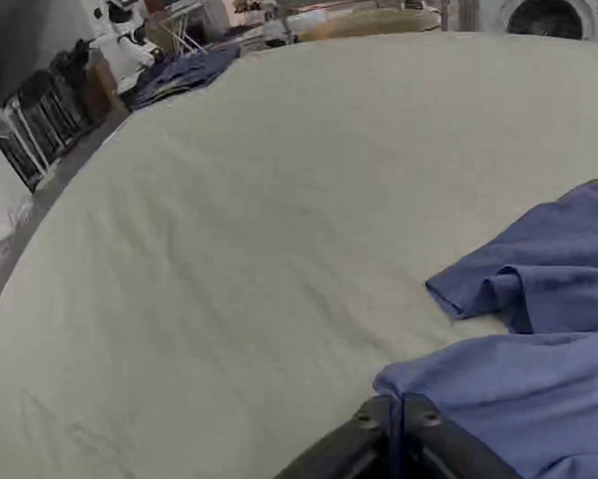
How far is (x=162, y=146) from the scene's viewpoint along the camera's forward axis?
1.805ft

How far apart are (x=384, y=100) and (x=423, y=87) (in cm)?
7.6

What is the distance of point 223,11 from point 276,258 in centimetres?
597.0

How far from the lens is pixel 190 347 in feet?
0.837

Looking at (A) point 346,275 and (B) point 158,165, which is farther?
(B) point 158,165

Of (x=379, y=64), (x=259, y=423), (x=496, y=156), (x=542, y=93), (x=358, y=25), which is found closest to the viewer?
(x=259, y=423)

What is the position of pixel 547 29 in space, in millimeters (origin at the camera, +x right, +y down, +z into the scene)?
(937, -913, 857)

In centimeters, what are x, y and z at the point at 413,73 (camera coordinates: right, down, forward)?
(18.8, -30.3, 50.4)

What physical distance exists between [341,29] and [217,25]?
458.1 cm

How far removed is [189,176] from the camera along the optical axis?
1.436 feet

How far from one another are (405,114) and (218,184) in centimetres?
26.3

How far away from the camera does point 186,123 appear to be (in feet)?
1.925

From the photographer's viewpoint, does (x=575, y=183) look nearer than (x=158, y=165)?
Yes

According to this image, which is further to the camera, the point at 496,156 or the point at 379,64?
the point at 379,64

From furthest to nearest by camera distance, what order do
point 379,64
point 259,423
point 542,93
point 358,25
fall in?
point 358,25 > point 379,64 > point 542,93 > point 259,423

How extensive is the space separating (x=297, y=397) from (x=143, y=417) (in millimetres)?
138

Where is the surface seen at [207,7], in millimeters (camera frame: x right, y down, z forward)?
(-1825, -3887, 4557)

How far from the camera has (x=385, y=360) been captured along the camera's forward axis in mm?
198

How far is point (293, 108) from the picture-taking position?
497mm

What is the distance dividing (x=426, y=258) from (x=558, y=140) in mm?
259

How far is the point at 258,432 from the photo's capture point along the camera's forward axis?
194 millimetres

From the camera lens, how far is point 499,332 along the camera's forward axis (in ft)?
0.591

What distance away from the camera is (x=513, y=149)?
0.982 ft
